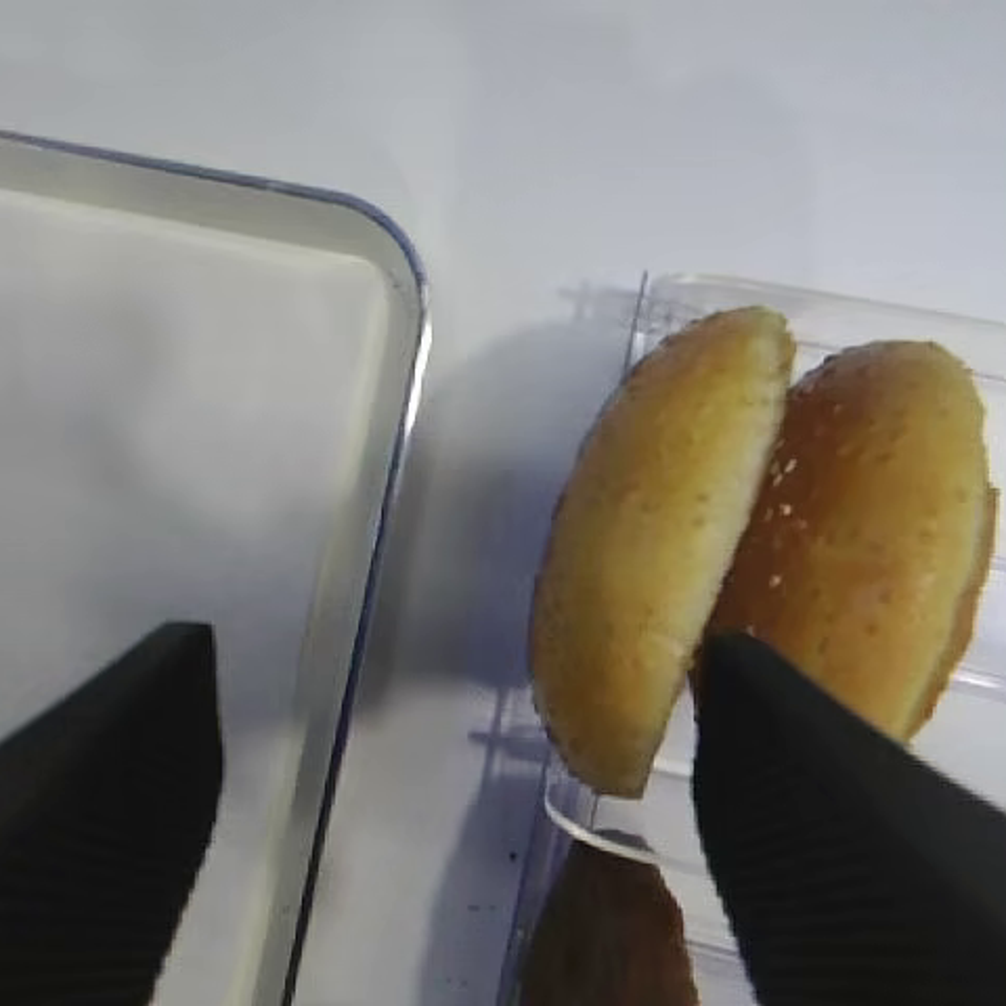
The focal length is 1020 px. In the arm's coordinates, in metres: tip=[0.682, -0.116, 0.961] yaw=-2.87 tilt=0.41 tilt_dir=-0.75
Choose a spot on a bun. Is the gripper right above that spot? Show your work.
Bun: pixel (657, 501)
Going straight down, the gripper lands at: (536, 609)
Error right in the image ≈ 0.020 m
Error up in the image ≈ 0.020 m
Image right, in the arm's axes = (cos(yaw), sin(yaw)) = (cos(-2.87), sin(-2.87)) = (-0.963, -0.268)
Image up, in the arm's axes = (-sin(yaw), cos(yaw)) = (0.268, -0.963)
Move = error right * image right + error up * image up = 0.020 * (-0.963, -0.268) + 0.020 * (0.268, -0.963) = (-0.014, -0.025) m
Target = tip + move = (0.682, -0.116) + (-0.014, -0.025) = (0.668, -0.141) m
Length of the move = sqrt((-0.014)^2 + (-0.025)^2) = 0.029 m
Lined up (within 0.02 m)? 0.029 >= 0.02, so no
